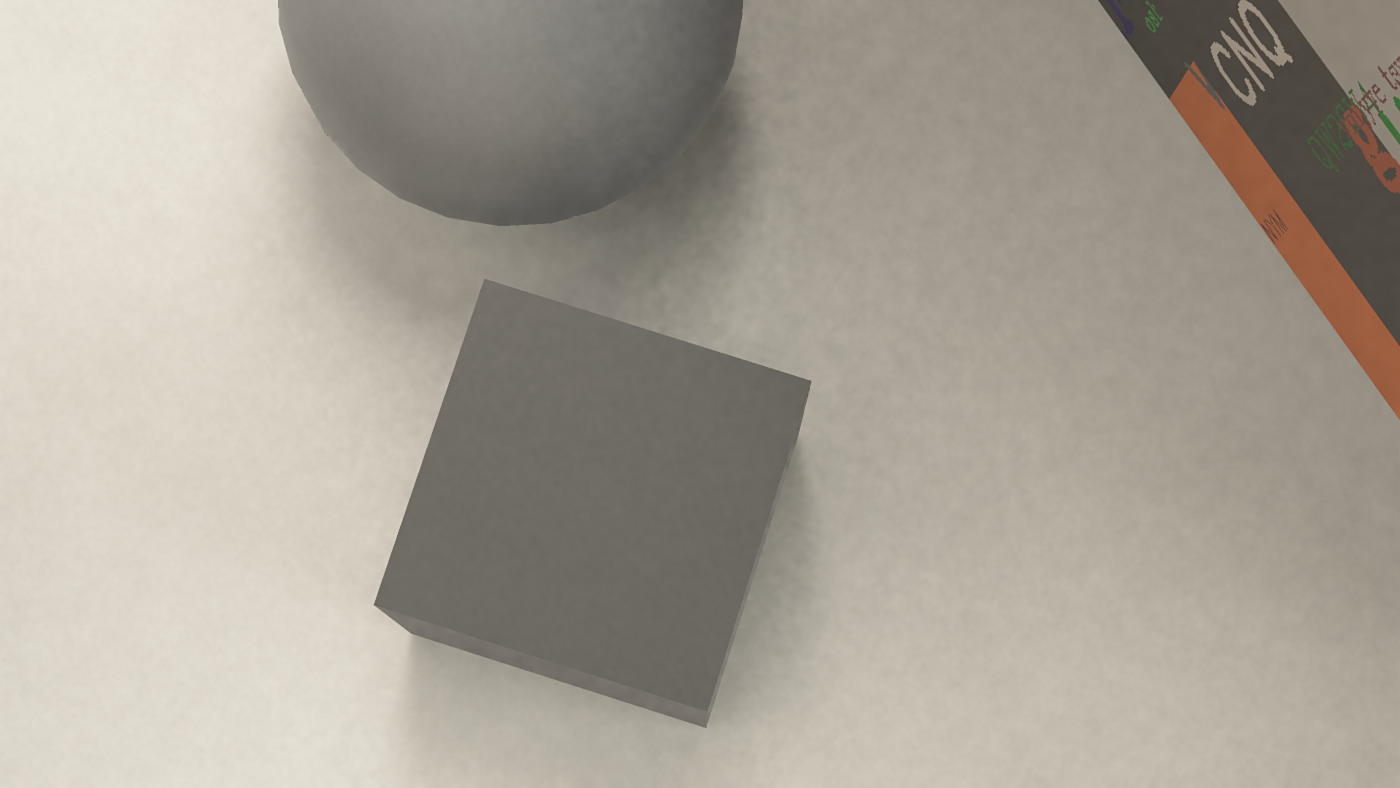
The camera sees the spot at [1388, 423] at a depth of 0.340 m.
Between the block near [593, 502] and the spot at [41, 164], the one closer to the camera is the block near [593, 502].
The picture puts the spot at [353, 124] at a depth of 0.306 m.
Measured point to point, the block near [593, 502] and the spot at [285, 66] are 0.087 m apart.
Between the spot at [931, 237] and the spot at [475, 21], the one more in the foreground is the spot at [475, 21].
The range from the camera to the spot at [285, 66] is 0.348 m.
